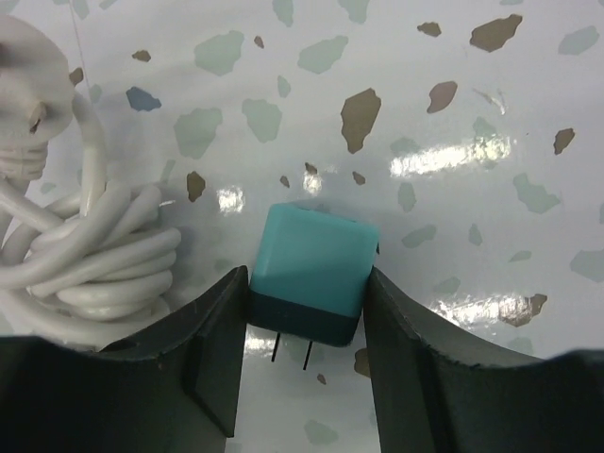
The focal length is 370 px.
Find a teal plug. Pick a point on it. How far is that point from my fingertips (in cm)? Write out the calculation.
Where the fingertips would meet: at (305, 277), depth ≈ 14.9 cm
Teal plug: at (310, 272), depth ≈ 12.7 cm
Forward = object depth - fingertip depth = 12.7 - 14.9 = -2.2 cm
Right of the fingertips ≈ 0.2 cm
Down from the fingertips ≈ -0.4 cm
Straight-line distance = sqrt(forward^2 + right^2 + down^2) = sqrt((-2.2)^2 + 0.2^2 + (-0.4)^2) = 2.2 cm
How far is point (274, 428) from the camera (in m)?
0.17
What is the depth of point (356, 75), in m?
0.14
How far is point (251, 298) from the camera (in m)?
0.13
